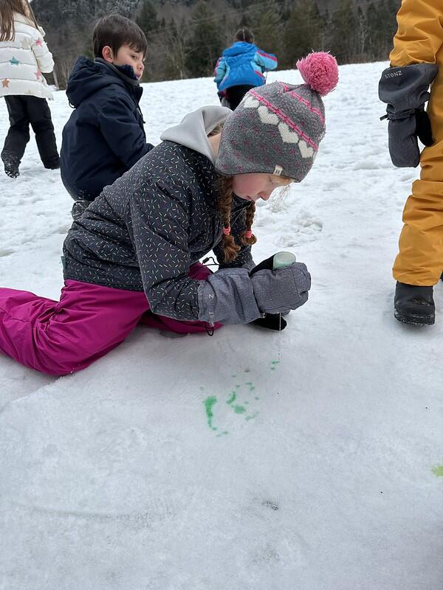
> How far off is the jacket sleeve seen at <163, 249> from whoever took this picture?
137.3 cm
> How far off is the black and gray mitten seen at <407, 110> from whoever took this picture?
156.0 cm
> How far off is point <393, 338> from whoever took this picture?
155.5 cm
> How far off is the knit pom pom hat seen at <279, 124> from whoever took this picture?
130.0 cm
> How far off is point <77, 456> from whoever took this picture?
128.3 cm
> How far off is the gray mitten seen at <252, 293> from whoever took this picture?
140.6 cm
